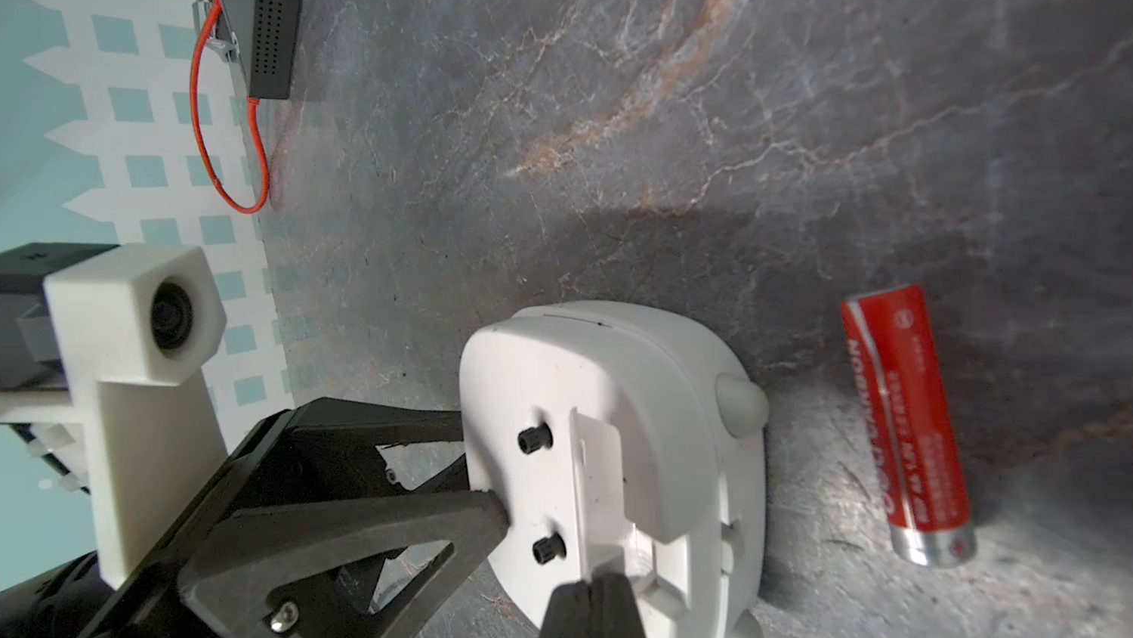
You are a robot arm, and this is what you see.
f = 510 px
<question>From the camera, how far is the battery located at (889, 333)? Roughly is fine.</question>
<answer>About 9 cm</answer>
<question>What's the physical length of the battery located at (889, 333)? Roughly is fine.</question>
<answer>About 5 cm</answer>
